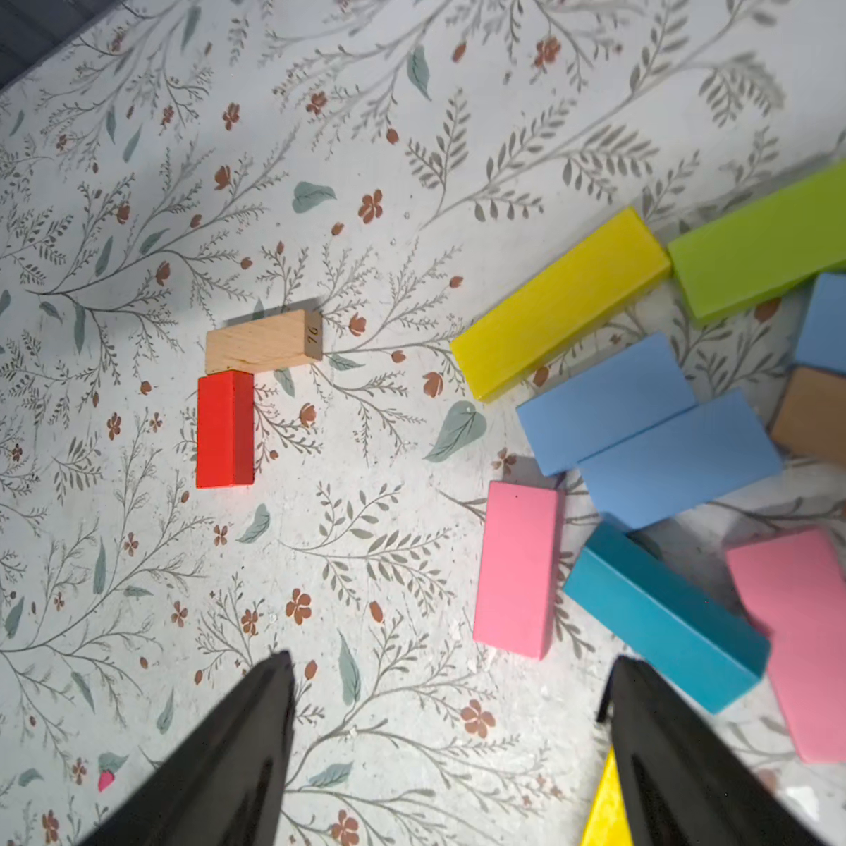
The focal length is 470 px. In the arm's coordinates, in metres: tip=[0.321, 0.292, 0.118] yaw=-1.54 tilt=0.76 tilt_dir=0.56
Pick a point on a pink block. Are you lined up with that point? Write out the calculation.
Pink block: at (517, 569)
Going straight down, the gripper lands at: (565, 603)
Error right in the image ≈ -0.019 m
Error up in the image ≈ 0.011 m
Image right, in the arm's axes = (cos(yaw), sin(yaw)) = (cos(-1.54), sin(-1.54)) = (0.031, -1.000)
Image up, in the arm's axes = (-sin(yaw), cos(yaw)) = (1.000, 0.031)
Move = error right × image right + error up × image up = -0.019 × (0.031, -1.000) + 0.011 × (1.000, 0.031) = (0.010, 0.019) m
Target = tip + move = (0.321, 0.292) + (0.010, 0.019) = (0.331, 0.311) m
Distance to move = √(0.010² + 0.019²) = 0.021 m
Lined up (within 0.02 m)? 0.021 ≥ 0.02, so no
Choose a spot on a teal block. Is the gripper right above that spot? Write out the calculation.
Teal block: at (664, 615)
Going straight down, the gripper lands at: (565, 603)
Error right in the image ≈ 0.035 m
Error up in the image ≈ 0.001 m
Image right, in the arm's axes = (cos(yaw), sin(yaw)) = (cos(-1.54), sin(-1.54)) = (0.031, -1.000)
Image up, in the arm's axes = (-sin(yaw), cos(yaw)) = (1.000, 0.031)
Move = error right × image right + error up × image up = 0.035 × (0.031, -1.000) + 0.001 × (1.000, 0.031) = (0.002, -0.035) m
Target = tip + move = (0.321, 0.292) + (0.002, -0.035) = (0.323, 0.257) m
Distance to move = √(0.002² + (-0.035)²) = 0.035 m
Lined up (within 0.02 m)? 0.035 ≥ 0.02, so no
